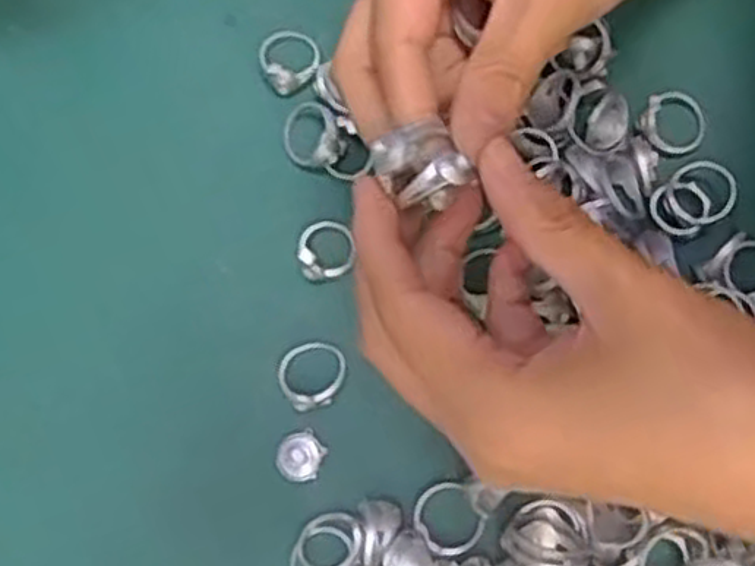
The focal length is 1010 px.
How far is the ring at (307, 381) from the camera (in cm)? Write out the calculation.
Edge pixels: (311, 340), (311, 410)
Physical size ≈ 2.4 cm
Size in pixels = 410 - 340 = 70 px
Depth = focal length * physical size / size in pixels = 1010 * 2.4 / 70 = 34.6 cm
